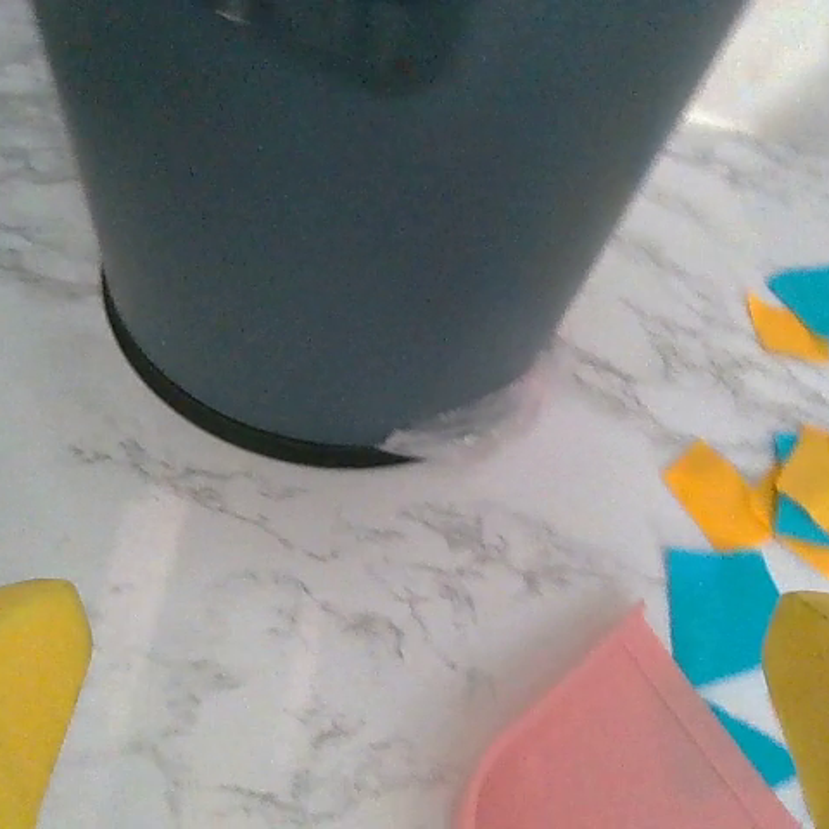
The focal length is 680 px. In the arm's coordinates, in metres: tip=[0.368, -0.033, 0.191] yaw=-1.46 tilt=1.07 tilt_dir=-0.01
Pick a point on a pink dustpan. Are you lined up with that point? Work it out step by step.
Pink dustpan: pixel (620, 750)
Going straight down, the gripper lands at: (324, 740)
Error right in the image ≈ 0.117 m
Error up in the image ≈ -0.001 m
Image right, in the arm's axes = (cos(yaw), sin(yaw)) = (cos(-1.46), sin(-1.46)) = (0.111, -0.994)
Image up, in the arm's axes = (-sin(yaw), cos(yaw)) = (0.994, 0.111)
Move = error right * image right + error up * image up = 0.117 * (0.111, -0.994) + (-0.001) * (0.994, 0.111) = (0.012, -0.116) m
Target = tip + move = (0.368, -0.033) + (0.012, -0.116) = (0.380, -0.149) m
Distance to move = sqrt(0.012^2 + (-0.116)^2) = 0.117 m
Lined up (within 0.02 m)? 0.117 >= 0.02, so no
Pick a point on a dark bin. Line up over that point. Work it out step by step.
Dark bin: pixel (356, 199)
Going straight down, the gripper lands at: (324, 740)
Error right in the image ≈ -0.014 m (measured in the arm's xy plane; from this camera angle, the point appears right of the landing spot)
Error up in the image ≈ 0.111 m
Image right, in the arm's axes = (cos(yaw), sin(yaw)) = (cos(-1.46), sin(-1.46)) = (0.111, -0.994)
Image up, in the arm's axes = (-sin(yaw), cos(yaw)) = (0.994, 0.111)
Move = error right * image right + error up * image up = -0.014 * (0.111, -0.994) + 0.111 * (0.994, 0.111) = (0.109, 0.026) m
Target = tip + move = (0.368, -0.033) + (0.109, 0.026) = (0.477, -0.007) m
Distance to move = sqrt(0.109^2 + 0.026^2) = 0.112 m
Lined up before the move (within 0.02 m)? 0.112 >= 0.02, so no
